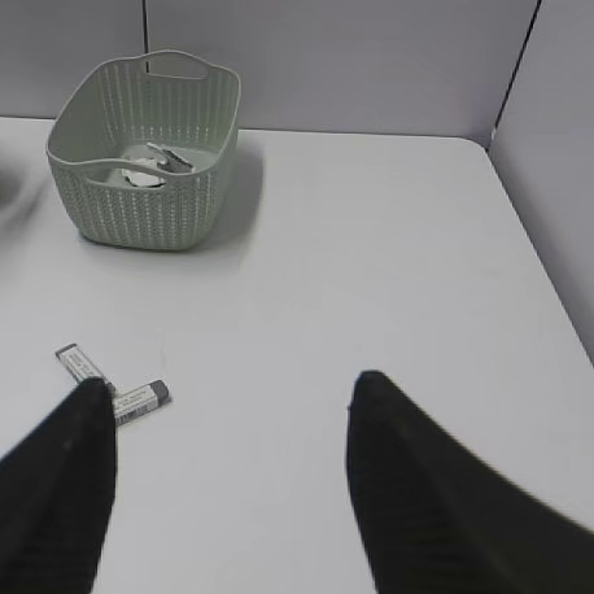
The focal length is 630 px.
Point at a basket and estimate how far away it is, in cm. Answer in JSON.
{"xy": [127, 106], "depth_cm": 66.2}
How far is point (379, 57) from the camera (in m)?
0.678
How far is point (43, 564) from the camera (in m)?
0.080
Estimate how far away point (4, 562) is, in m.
0.067
